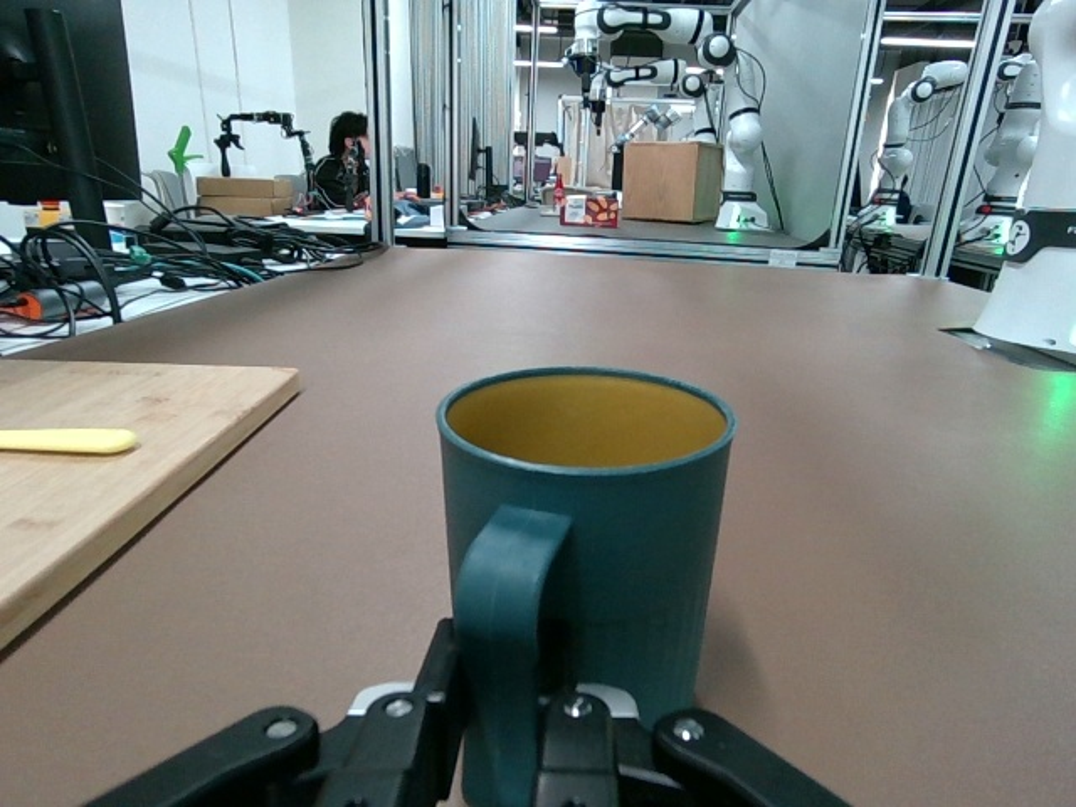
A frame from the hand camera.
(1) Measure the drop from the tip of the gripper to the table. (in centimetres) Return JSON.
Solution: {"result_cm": 3.9}
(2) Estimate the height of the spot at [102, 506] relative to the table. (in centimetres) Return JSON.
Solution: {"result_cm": 1.8}
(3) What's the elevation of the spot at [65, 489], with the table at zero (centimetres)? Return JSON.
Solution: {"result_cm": 1.8}
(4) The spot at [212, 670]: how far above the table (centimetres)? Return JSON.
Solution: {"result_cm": 0.0}
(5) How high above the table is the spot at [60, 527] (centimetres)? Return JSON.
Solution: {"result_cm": 1.8}
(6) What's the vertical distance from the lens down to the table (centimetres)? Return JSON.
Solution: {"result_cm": 15.3}
